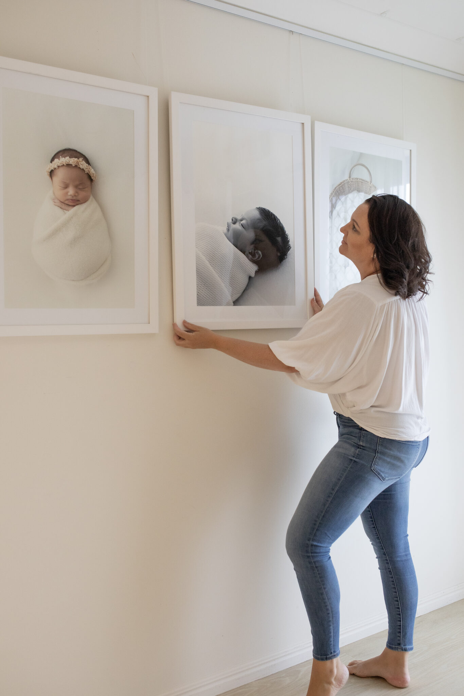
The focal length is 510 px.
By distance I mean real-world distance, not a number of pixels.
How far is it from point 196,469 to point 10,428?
593mm

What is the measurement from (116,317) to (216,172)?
0.58m

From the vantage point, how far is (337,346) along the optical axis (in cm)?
144

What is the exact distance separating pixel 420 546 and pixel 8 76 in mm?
2272

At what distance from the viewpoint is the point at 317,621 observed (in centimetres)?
153

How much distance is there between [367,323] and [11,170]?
105cm

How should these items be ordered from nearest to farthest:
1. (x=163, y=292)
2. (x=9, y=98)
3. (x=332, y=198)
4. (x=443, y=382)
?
(x=9, y=98) → (x=163, y=292) → (x=332, y=198) → (x=443, y=382)

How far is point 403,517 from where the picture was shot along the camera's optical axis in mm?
1754

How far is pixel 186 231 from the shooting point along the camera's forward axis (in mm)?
1592

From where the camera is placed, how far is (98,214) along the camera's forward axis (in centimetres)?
146

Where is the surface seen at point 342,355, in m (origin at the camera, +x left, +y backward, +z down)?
(-0.32, -1.45, 0.02)

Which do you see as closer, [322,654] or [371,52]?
[322,654]

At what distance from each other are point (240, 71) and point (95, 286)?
0.90 metres

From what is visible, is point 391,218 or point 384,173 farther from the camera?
point 384,173

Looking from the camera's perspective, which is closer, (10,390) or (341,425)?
(10,390)

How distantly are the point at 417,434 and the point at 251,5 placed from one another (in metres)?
1.48

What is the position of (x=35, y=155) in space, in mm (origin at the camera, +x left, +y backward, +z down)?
(530, -1372, -520)

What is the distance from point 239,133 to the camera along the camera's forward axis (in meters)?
1.68

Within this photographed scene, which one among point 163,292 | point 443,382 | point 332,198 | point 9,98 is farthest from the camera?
point 443,382

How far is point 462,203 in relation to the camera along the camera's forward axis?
231 cm

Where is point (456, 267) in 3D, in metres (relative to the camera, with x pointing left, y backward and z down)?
(-1.02, -2.30, -0.37)

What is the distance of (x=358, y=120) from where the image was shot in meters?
1.99

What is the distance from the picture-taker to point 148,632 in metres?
1.58
